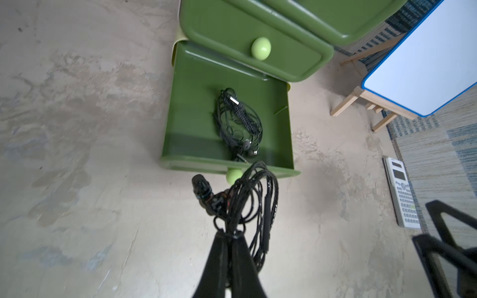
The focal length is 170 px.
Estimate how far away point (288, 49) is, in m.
0.202
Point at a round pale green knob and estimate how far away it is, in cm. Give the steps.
Location: (260, 46)
Edge pixels: (252, 45), (270, 51)
Apparent size = sqrt((270 - 252)**2 + (51 - 45)**2) = 19 px
Actual size ~ 2.2 cm
Distance = focal length * actual size / apparent size = 170 * 2.2 / 19 = 19.7 cm
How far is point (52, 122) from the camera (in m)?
0.191
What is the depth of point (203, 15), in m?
0.172
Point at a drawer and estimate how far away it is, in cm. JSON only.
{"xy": [224, 25], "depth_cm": 18.0}
